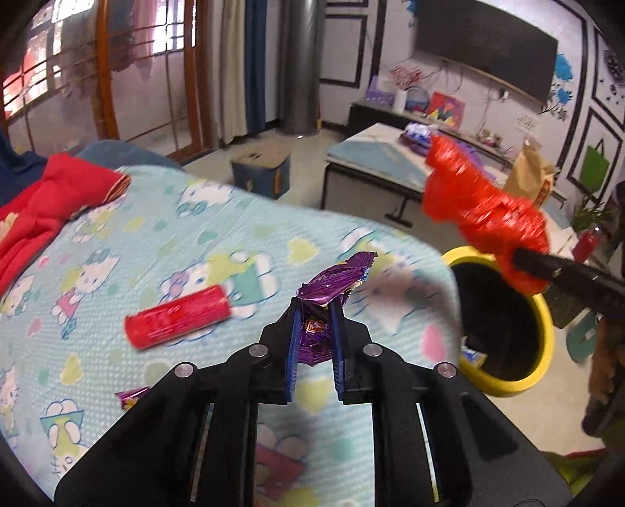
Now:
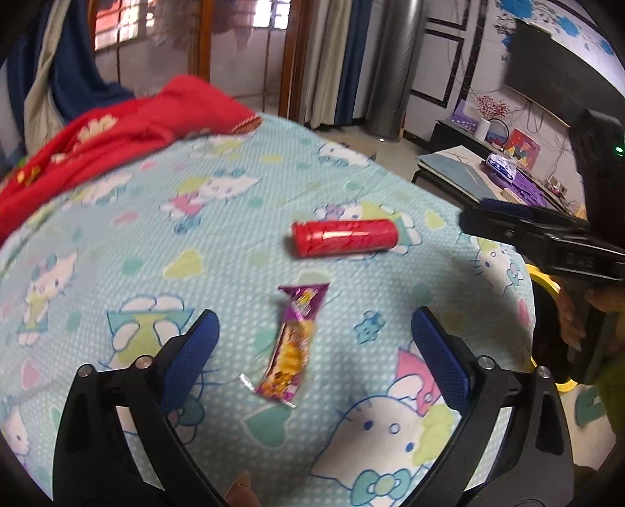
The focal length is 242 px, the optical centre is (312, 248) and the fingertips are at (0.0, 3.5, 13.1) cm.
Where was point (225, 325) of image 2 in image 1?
[103, 422]
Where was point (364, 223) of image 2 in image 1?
[188, 301]
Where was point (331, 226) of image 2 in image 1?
[153, 315]
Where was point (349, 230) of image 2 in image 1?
[169, 316]
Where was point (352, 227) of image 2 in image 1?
[173, 312]
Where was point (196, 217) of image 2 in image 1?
[73, 317]
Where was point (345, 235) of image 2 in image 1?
[166, 323]
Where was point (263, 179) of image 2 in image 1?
[123, 256]
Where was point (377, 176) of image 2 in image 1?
[238, 211]
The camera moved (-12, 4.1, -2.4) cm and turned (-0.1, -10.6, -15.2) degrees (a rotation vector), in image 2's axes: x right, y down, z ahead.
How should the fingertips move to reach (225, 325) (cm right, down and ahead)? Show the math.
Same point in image 1: (103, 422)
Lens distortion: too large to triangulate
Depth by eye ≈ 15.3 cm
Right of the camera ≈ -5.9 cm
Down from the camera ≈ 5.3 cm
From the fingertips = (right, down, depth) − fingertips = (-5.9, 5.3, 15.3) − (0.0, 3.5, 13.1) = (-5.9, 1.8, 2.2) cm
Would closing now pinch that exact spot? no
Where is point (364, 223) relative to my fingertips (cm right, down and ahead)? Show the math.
Same point in image 1: (188, 301)
Lens distortion: too large to triangulate
Depth by eye ≈ 20.9 cm
Right of the camera = (x − centre x) × depth / focal length = (364 − 312) × 20.9 / 242 = 4.5 cm
Down from the camera = (y − centre y) × depth / focal length = (223 − 248) × 20.9 / 242 = -2.2 cm
From the fingertips = (right, down, depth) − fingertips = (4.5, -2.2, 20.9) − (0.0, 3.5, 13.1) = (4.5, -5.7, 7.8) cm
Would closing now pinch that exact spot? no
